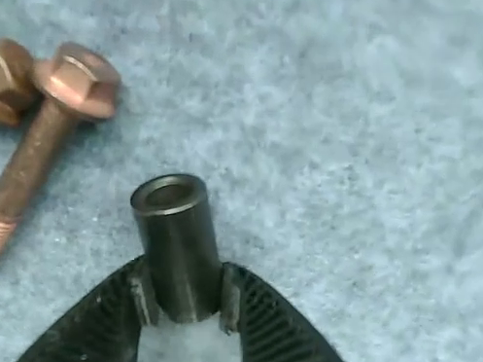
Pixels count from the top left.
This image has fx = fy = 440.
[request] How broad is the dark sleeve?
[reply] 1.7 cm.
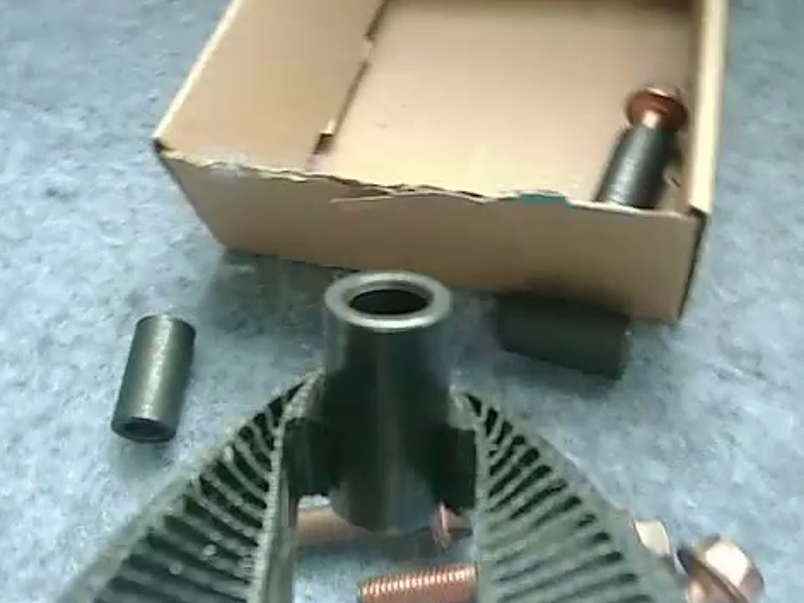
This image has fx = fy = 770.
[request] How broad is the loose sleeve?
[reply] 1.8 cm.
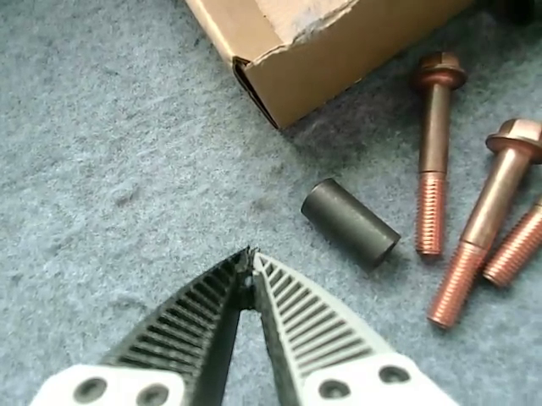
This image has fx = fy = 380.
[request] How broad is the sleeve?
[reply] 1.7 cm.
